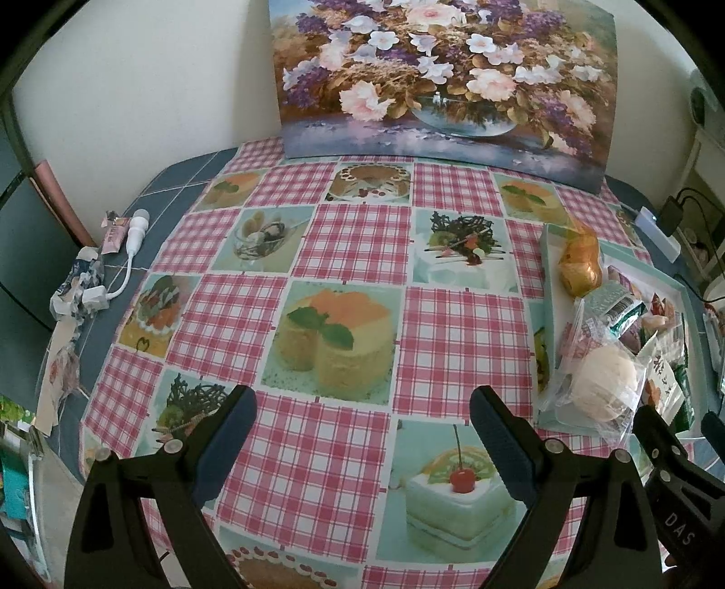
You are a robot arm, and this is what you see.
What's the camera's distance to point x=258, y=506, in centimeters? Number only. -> 16.9
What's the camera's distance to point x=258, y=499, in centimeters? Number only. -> 17.3
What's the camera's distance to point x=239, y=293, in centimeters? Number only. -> 28.6
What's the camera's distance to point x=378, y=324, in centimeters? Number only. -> 25.0
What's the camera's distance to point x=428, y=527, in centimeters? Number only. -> 15.3
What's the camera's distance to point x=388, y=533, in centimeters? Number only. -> 15.5
